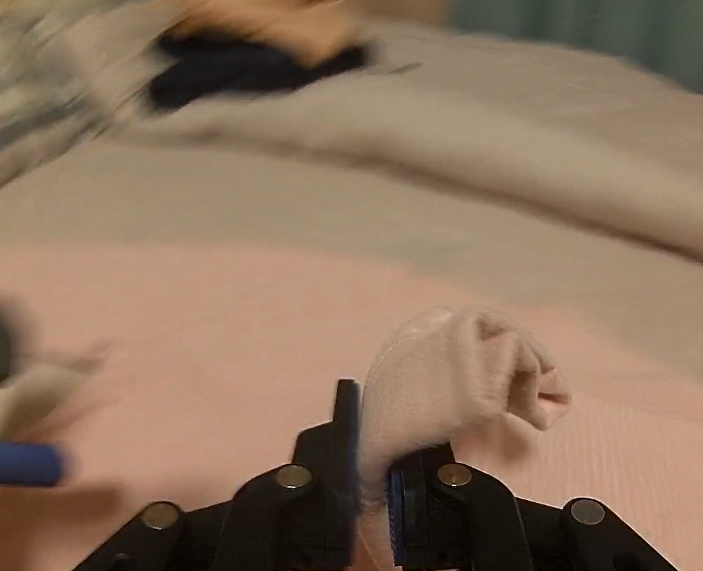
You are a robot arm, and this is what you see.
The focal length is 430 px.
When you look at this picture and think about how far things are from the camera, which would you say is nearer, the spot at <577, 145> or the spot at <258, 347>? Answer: The spot at <258, 347>.
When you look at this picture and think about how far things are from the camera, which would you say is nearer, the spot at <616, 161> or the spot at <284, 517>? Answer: The spot at <284, 517>.
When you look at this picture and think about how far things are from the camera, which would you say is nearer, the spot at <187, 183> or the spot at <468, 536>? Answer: The spot at <468, 536>.
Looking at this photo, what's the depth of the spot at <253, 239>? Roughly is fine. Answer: Approx. 41 centimeters.
